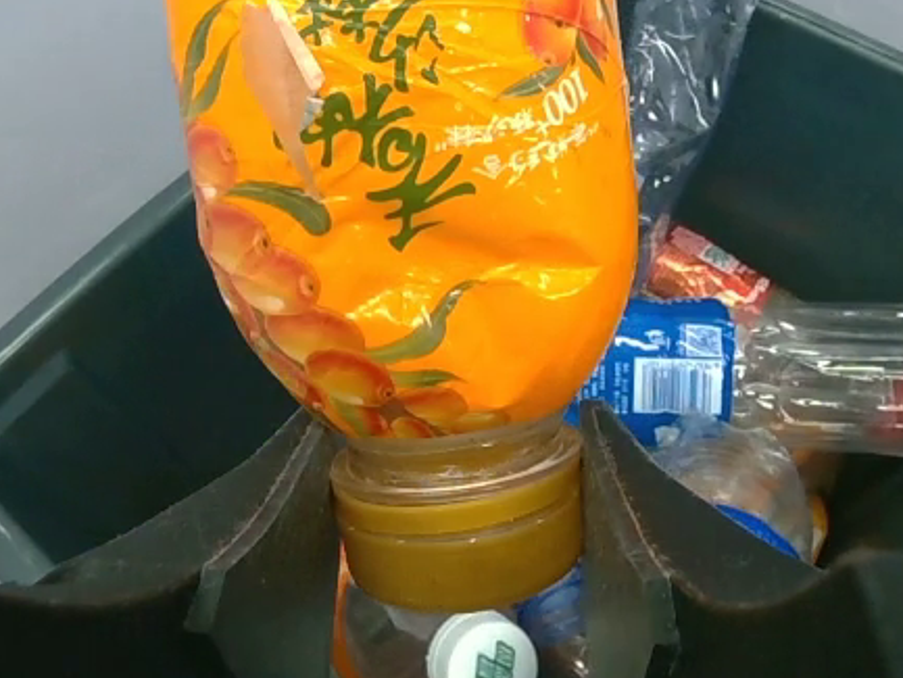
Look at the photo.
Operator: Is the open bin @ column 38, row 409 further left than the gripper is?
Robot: yes
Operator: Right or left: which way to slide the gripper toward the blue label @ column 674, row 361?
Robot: right
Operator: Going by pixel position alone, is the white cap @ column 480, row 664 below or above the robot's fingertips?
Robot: below
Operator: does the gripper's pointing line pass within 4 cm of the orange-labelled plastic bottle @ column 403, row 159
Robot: no
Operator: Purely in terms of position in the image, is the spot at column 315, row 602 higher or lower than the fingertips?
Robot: lower
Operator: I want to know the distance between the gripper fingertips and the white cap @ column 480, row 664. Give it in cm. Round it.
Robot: 12 cm
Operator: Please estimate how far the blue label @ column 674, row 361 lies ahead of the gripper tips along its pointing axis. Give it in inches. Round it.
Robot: 4 in
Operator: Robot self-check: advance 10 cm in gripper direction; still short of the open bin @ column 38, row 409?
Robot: no
